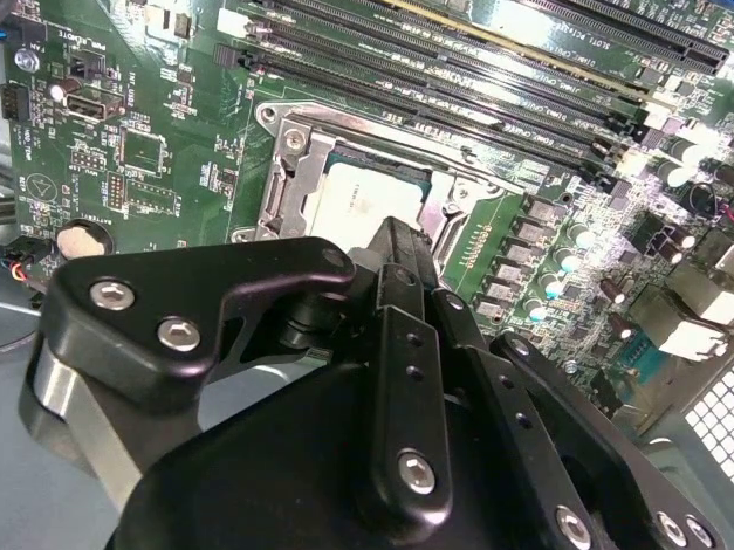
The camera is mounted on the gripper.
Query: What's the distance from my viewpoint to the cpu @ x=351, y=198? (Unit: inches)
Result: Around 7.4in.
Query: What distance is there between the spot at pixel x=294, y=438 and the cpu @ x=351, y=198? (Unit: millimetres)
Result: About 130mm.
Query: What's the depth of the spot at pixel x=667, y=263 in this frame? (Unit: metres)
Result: 0.212m or so.
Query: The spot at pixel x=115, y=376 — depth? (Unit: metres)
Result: I'd estimate 0.069m.
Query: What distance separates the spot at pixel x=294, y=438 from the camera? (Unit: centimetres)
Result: Maybe 7.0cm.
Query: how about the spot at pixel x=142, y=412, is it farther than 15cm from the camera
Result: No
